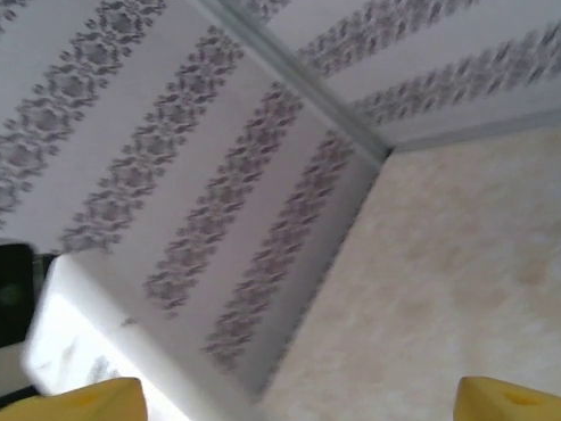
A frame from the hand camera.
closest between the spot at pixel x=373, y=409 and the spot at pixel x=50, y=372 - The spot at pixel x=50, y=372.
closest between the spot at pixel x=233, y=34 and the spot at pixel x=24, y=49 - The spot at pixel x=24, y=49.
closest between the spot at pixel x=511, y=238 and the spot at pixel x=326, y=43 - The spot at pixel x=511, y=238.
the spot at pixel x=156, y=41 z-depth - 696mm.
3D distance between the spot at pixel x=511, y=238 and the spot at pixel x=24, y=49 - 662mm.
